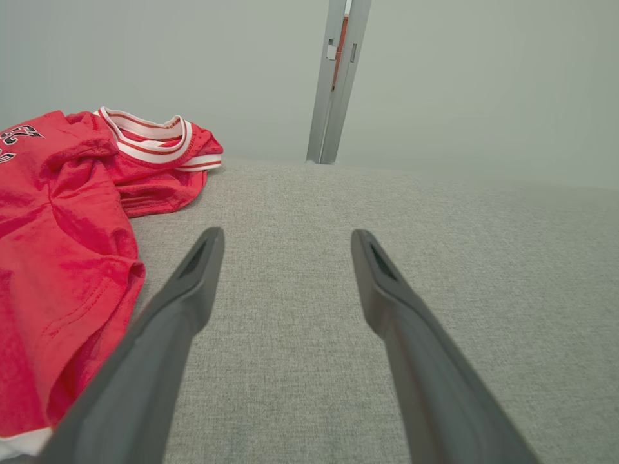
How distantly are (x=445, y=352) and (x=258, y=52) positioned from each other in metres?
0.677

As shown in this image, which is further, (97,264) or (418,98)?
(418,98)

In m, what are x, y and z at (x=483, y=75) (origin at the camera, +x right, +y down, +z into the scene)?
(0.377, -0.339, 0.699)

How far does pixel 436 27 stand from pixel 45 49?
2.549ft

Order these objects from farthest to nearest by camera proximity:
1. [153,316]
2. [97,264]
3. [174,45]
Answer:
[174,45]
[97,264]
[153,316]

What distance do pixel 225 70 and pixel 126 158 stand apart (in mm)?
430

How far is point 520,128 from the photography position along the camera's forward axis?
78.6cm

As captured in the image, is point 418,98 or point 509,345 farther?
point 418,98

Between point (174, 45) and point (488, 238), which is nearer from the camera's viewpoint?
point (488, 238)

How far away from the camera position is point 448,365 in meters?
0.066

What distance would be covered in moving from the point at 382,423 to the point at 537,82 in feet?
2.754

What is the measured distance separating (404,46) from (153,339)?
2.423 ft

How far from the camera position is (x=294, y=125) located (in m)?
0.713

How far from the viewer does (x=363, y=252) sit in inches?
3.74

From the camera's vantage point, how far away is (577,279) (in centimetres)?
30.7

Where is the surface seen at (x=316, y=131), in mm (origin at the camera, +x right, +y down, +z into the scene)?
(15, -233, 729)

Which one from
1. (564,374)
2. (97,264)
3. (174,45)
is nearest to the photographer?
(97,264)

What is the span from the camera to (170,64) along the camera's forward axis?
23.47 inches

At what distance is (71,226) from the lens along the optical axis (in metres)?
0.212

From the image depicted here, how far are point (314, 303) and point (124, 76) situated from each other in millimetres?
645

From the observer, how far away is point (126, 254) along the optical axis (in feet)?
0.712

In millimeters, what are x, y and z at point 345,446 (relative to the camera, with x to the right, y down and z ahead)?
(19, 113, 169)

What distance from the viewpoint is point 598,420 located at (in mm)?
204
